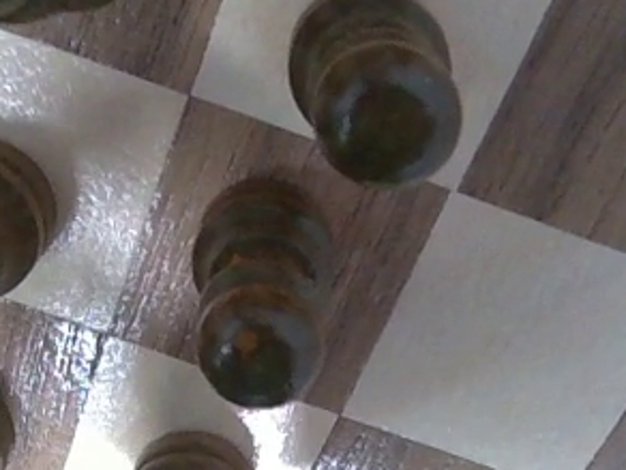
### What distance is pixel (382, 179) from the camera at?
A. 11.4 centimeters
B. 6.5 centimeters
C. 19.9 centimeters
B. 6.5 centimeters

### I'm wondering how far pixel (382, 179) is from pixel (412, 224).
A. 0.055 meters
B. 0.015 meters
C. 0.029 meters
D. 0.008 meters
C. 0.029 meters

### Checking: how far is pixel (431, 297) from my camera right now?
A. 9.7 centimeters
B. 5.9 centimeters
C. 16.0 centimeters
A. 9.7 centimeters

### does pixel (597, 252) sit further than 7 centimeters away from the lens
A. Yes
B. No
A. Yes

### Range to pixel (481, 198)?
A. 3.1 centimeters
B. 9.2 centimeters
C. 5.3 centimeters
B. 9.2 centimeters

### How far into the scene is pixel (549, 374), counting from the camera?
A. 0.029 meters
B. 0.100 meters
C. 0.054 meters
B. 0.100 meters

